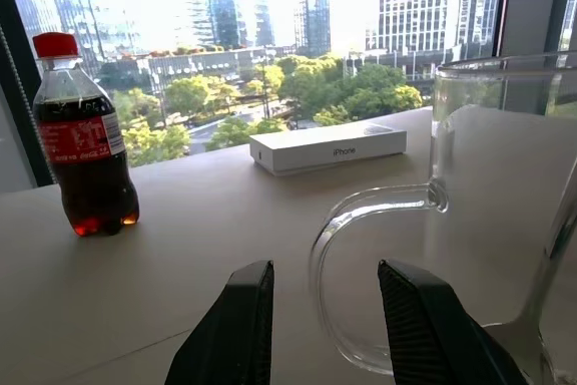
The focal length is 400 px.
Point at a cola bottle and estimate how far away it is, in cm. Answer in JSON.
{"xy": [75, 114], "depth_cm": 29.3}
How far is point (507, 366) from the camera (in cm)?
6.3
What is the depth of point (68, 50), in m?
0.294
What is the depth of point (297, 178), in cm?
42.2
